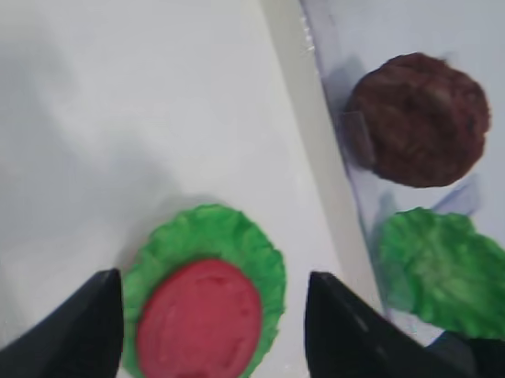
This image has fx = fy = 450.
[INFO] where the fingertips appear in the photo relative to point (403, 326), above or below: above
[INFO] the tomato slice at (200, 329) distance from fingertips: 5.7in
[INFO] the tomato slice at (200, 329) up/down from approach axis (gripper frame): 3.9in down
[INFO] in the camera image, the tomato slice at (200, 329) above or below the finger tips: below
